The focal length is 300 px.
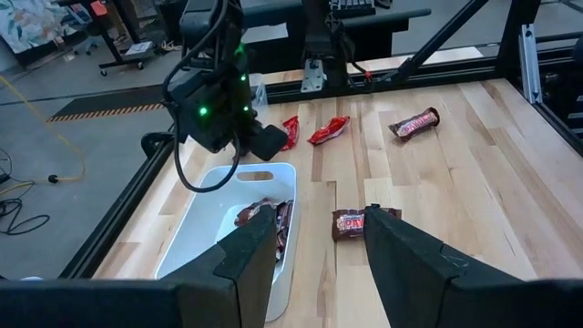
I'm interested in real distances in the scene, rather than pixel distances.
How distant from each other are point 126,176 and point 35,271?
2.408 feet

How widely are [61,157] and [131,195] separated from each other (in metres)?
2.551

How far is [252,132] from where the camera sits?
1.620 feet

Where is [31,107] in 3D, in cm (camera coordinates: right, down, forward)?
(-303.7, -69.1, 337.8)

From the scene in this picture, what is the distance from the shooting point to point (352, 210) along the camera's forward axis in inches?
15.80

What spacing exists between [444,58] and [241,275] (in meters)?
0.811

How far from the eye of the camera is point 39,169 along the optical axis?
93.67 inches

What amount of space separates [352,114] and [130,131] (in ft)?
8.156

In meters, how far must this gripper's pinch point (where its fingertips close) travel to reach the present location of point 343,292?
0.277

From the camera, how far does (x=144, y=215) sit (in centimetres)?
51.1

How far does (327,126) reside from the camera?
1.889ft

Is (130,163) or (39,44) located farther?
(39,44)

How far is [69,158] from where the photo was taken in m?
2.426

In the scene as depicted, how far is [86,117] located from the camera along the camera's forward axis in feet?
9.721

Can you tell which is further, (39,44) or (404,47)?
(39,44)

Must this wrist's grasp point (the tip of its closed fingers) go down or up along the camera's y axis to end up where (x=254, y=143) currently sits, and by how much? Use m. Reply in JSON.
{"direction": "up", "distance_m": 0.057}

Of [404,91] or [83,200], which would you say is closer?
[404,91]

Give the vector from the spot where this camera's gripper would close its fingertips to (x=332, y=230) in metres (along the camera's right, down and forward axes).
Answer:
(0.044, 0.068, 0.299)

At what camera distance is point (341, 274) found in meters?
0.365

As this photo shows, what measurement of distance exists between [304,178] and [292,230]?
0.479 feet

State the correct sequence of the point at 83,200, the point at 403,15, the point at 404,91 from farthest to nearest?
the point at 83,200
the point at 403,15
the point at 404,91

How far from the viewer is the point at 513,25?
561 mm

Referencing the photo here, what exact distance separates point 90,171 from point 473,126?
250.8cm

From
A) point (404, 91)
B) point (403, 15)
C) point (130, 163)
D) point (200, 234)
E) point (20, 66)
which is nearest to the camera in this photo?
point (200, 234)

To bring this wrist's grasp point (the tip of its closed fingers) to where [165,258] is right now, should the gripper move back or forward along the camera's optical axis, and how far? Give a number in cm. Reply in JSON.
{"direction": "forward", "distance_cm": 22.3}

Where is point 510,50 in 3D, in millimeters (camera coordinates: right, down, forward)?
(436, -234, 587)

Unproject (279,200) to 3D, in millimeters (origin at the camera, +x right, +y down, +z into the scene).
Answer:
(-23, 53, 459)
